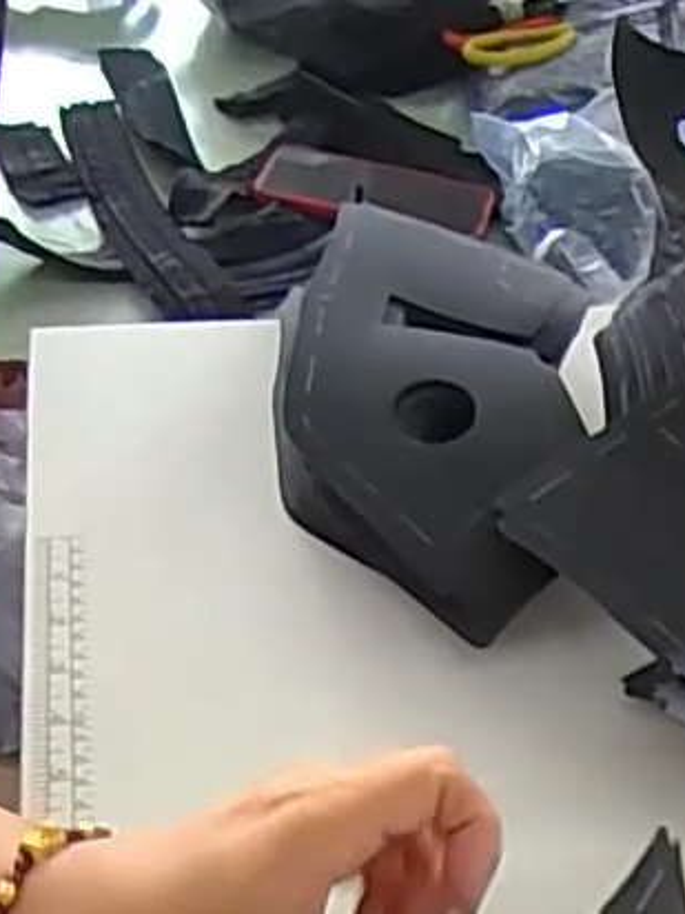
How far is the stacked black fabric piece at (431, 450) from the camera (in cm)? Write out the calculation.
Edge pixels: (450, 230), (453, 630)
Actual size ≈ 18.3 cm
Apparent size = √((453 − 450)² + (630 − 230)²) = 400 px
Focal length ≈ 1250 px
Distance = focal length × actual size ÷ apparent size = 1250 × 18.3 ÷ 400 = 57.2 cm
